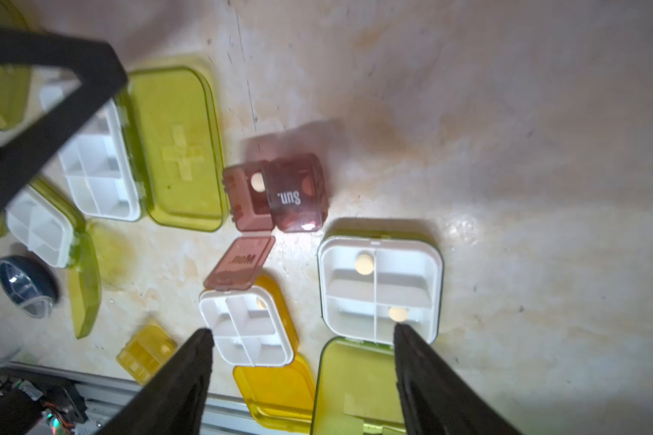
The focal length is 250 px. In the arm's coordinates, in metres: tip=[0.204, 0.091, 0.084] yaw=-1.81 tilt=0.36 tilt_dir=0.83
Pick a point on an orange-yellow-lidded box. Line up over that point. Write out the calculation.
Orange-yellow-lidded box: pixel (249, 330)
Where the gripper would land: (334, 261)
Error right in the picture ≈ -0.061 m
Error up in the picture ≈ -0.065 m
Picture right, in the arm's axes = (cos(yaw), sin(yaw)) = (cos(-1.81), sin(-1.81)) = (-0.237, -0.972)
Picture up, in the arm's axes = (-sin(yaw), cos(yaw)) = (0.972, -0.237)
Move = error right × picture right + error up × picture up = -0.061 × (-0.237, -0.972) + (-0.065) × (0.972, -0.237) = (-0.049, 0.075) m
Goal = tip + move = (0.204, 0.091) + (-0.049, 0.075) = (0.155, 0.166) m
Distance to move = √((-0.049)² + 0.075²) = 0.090 m
Already lined up (within 0.02 m)? 0.090 ≥ 0.02, so no
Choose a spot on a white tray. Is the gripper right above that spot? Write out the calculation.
White tray: pixel (378, 283)
Where the gripper would land: (334, 261)
Error right in the picture ≈ 0.027 m
Error up in the picture ≈ -0.009 m
Picture right, in the arm's axes = (cos(yaw), sin(yaw)) = (cos(-1.81), sin(-1.81)) = (-0.237, -0.972)
Picture up, in the arm's axes = (-sin(yaw), cos(yaw)) = (0.972, -0.237)
Move = error right × picture right + error up × picture up = 0.027 × (-0.237, -0.972) + (-0.009) × (0.972, -0.237) = (-0.015, -0.024) m
Goal = tip + move = (0.204, 0.091) + (-0.015, -0.024) = (0.189, 0.067) m
Distance to move = √((-0.015)² + (-0.024)²) = 0.028 m
Lined up (within 0.02 m)? 0.028 ≥ 0.02, so no
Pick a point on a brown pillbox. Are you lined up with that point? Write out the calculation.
Brown pillbox: pixel (276, 196)
Where the gripper would land: (334, 261)
Error right in the picture ≈ -0.032 m
Error up in the picture ≈ 0.039 m
Picture right, in the arm's axes = (cos(yaw), sin(yaw)) = (cos(-1.81), sin(-1.81)) = (-0.237, -0.972)
Picture up, in the arm's axes = (-sin(yaw), cos(yaw)) = (0.972, -0.237)
Move = error right × picture right + error up × picture up = -0.032 × (-0.237, -0.972) + 0.039 × (0.972, -0.237) = (0.045, 0.022) m
Goal = tip + move = (0.204, 0.091) + (0.045, 0.022) = (0.249, 0.113) m
Distance to move = √(0.045² + 0.022²) = 0.050 m
Lined up (within 0.02 m)? 0.050 ≥ 0.02, so no
